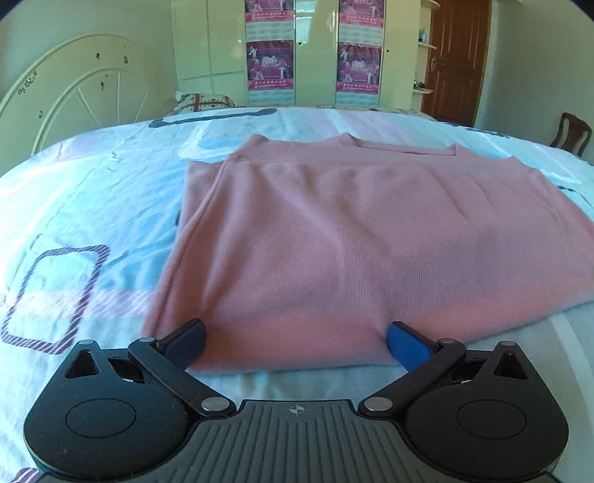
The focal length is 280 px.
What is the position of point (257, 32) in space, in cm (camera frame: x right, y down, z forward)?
(-32.9, -182.1, 168.8)

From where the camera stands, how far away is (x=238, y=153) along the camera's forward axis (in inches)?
11.37

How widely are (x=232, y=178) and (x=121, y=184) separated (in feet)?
0.50

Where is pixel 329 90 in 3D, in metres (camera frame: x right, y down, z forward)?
(0.278, -1.449, 2.086)

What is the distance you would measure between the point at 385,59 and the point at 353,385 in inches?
103.58

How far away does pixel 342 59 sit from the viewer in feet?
6.24

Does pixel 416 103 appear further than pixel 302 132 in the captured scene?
Yes

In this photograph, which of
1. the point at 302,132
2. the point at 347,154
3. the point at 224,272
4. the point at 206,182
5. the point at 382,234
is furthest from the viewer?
the point at 302,132

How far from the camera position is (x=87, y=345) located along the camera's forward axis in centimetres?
7.5

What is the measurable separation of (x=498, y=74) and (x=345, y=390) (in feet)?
12.47

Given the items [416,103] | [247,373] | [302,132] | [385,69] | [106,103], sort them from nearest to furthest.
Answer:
[247,373], [302,132], [106,103], [385,69], [416,103]

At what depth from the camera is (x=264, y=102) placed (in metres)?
2.12

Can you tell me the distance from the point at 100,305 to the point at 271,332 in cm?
12.2

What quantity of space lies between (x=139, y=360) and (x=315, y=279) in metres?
0.11

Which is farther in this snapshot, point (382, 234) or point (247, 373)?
point (382, 234)

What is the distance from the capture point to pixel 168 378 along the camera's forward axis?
7.0 cm

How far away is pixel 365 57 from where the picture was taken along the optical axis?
1.89 metres

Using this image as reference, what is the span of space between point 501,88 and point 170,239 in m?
3.72

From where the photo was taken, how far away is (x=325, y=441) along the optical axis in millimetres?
48

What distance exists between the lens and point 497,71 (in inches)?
82.25

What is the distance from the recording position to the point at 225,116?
0.45 m

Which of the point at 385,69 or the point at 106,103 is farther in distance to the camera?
the point at 385,69

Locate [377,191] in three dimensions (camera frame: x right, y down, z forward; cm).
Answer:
(6.8, -5.7, 22.9)
